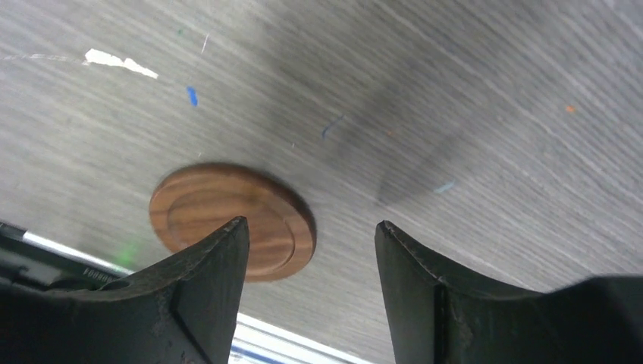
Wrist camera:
How far does the surface at (637, 117) lie from the point of view of this shot?
=> 117 millimetres.
Depth estimate for the surface at (318, 164), please.
=> 147 millimetres.
From this vantage point, how far off is the surface at (111, 74)?
=> 128 millimetres.
Calculate the distance from the surface at (318, 164) to the surface at (637, 117).
=> 120 millimetres.
What depth would a depth sensor at the camera report for the surface at (171, 121)?
=> 140 millimetres.
How far back from the lens is the surface at (431, 31)?
=> 106 millimetres.
Depth estimate for the surface at (512, 199), please.
=> 149 millimetres.
distance the surface at (333, 30) and the surface at (431, 31)
=> 32 millimetres.
